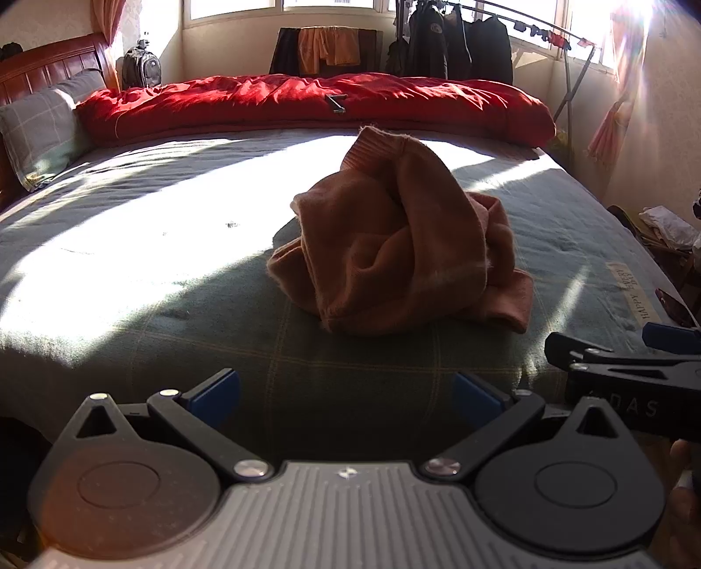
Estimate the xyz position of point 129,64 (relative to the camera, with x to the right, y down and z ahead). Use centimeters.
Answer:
(-124.5, -132.5, 119.5)

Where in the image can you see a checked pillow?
(38, 131)

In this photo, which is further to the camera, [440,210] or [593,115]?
[593,115]

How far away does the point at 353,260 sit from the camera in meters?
0.262

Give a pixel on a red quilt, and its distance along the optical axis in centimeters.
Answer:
(306, 105), 86.3 centimeters

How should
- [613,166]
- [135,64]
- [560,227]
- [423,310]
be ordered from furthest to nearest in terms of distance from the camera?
[613,166], [135,64], [560,227], [423,310]

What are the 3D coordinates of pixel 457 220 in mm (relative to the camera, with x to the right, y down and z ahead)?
(98, -66, 274)

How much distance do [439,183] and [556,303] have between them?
248mm

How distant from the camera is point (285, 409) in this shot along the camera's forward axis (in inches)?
11.21

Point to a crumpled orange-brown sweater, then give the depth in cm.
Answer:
[394,250], 25.9 cm

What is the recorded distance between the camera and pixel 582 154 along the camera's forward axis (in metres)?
1.768

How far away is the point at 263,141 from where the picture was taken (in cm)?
78.7

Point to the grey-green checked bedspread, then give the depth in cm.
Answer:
(152, 271), 37.8 cm

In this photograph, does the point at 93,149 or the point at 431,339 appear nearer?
the point at 431,339

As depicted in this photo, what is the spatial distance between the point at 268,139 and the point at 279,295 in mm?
625

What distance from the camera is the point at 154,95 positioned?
3.366 feet

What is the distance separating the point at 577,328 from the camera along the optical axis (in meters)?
0.346

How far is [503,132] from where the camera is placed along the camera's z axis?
90.1cm

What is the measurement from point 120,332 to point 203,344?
0.113 metres

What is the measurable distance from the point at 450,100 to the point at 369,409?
0.943 m

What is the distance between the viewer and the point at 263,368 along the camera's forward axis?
29.6 centimetres
